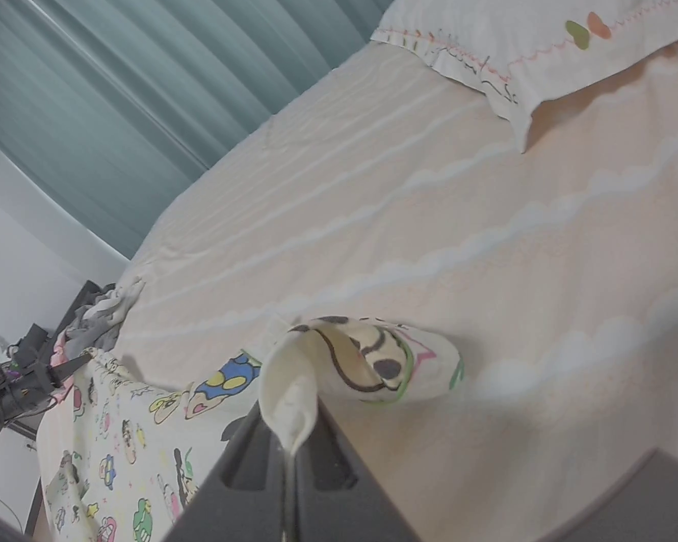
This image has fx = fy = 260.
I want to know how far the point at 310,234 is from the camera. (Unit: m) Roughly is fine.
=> Roughly 0.26 m.
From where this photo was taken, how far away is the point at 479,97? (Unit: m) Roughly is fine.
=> Roughly 0.22 m.
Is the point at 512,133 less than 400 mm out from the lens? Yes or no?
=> Yes.
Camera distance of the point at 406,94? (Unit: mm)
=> Roughly 313 mm.
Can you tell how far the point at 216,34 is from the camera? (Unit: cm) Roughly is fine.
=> Roughly 85 cm.
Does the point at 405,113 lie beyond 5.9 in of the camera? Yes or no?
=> Yes.
